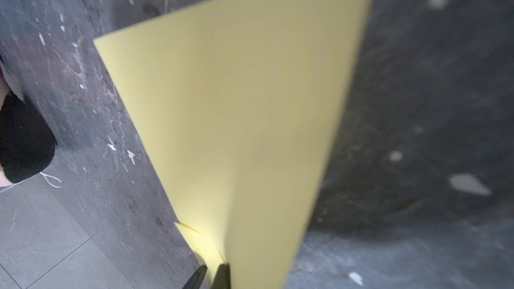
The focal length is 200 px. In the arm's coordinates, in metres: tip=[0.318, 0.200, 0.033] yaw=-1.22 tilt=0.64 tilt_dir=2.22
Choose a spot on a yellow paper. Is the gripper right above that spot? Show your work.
Yellow paper: at (219, 128)
Spot straight below the gripper: (250, 239)
Offset right in the picture ≈ -0.018 m
Offset up in the picture ≈ 0.058 m
Picture right, in the arm's axes = (cos(yaw), sin(yaw)) = (cos(-1.22), sin(-1.22)) = (0.344, -0.939)
Picture up, in the arm's axes = (-sin(yaw), cos(yaw)) = (0.939, 0.344)
Move = offset right × picture right + offset up × picture up = -0.018 × (0.344, -0.939) + 0.058 × (0.939, 0.344) = (0.048, 0.037) m
Goal = tip + move = (0.318, 0.200) + (0.048, 0.037) = (0.366, 0.237) m
Distance to move = √(0.048² + 0.037²) = 0.061 m
Lined up (within 0.02 m)? 0.061 ≥ 0.02, so no
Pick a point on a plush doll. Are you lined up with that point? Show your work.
Plush doll: at (6, 138)
Spot straight below the gripper: (250, 239)
Offset right in the picture ≈ -0.242 m
Offset up in the picture ≈ -0.003 m
Picture right, in the arm's axes = (cos(yaw), sin(yaw)) = (cos(-1.22), sin(-1.22)) = (0.344, -0.939)
Picture up, in the arm's axes = (-sin(yaw), cos(yaw)) = (0.939, 0.344)
Move = offset right × picture right + offset up × picture up = -0.242 × (0.344, -0.939) + (-0.003) × (0.939, 0.344) = (-0.086, 0.226) m
Goal = tip + move = (0.318, 0.200) + (-0.086, 0.226) = (0.232, 0.426) m
Distance to move = √((-0.086)² + 0.226²) = 0.242 m
Lined up (within 0.02 m)? 0.242 ≥ 0.02, so no
